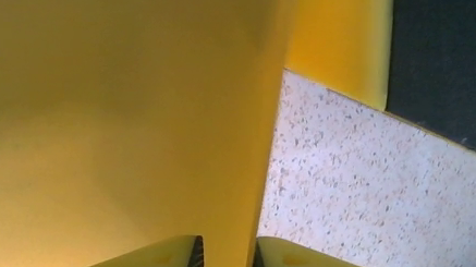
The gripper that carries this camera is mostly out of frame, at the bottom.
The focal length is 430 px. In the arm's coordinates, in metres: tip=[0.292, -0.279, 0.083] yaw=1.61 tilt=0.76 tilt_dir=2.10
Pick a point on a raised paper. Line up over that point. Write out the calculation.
Raised paper: pixel (69, 57)
Where the gripper would land: (96, 174)
Error right in the image ≈ -0.007 m
Error up in the image ≈ 0.041 m
Image right, in the arm's axes = (cos(yaw), sin(yaw)) = (cos(1.61), sin(1.61)) = (-0.039, 0.999)
Image up, in the arm's axes = (-sin(yaw), cos(yaw)) = (-0.999, -0.039)
Move = error right * image right + error up * image up = -0.007 * (-0.039, 0.999) + 0.041 * (-0.999, -0.039) = (-0.041, -0.009) m
Goal = tip + move = (0.292, -0.279) + (-0.041, -0.009) = (0.251, -0.288) m
Distance to move = sqrt((-0.041)^2 + (-0.009)^2) = 0.042 m
Lined up before the move (within 0.02 m)? 0.042 >= 0.02, so no
